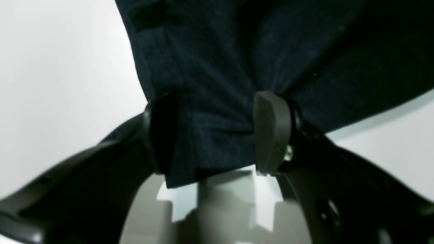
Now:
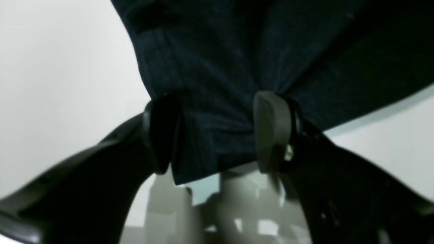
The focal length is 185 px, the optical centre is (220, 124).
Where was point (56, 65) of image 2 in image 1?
out of view
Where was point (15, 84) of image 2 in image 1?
out of view
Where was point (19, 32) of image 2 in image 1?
out of view
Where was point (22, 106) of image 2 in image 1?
out of view
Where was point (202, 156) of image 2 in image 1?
moved
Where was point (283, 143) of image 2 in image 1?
on the gripper
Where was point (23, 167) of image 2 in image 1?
out of view
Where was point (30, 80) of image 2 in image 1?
out of view
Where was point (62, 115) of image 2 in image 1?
out of view
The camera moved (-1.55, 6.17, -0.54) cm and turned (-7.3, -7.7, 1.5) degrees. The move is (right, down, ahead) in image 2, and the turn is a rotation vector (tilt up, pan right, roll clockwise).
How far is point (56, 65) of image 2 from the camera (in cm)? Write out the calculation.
In image 1: out of view, so can't triangulate
Depth by eye ≈ 15.5 cm
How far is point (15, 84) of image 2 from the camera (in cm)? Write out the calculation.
In image 1: out of view, so can't triangulate
Depth by eye ≈ 16.7 cm
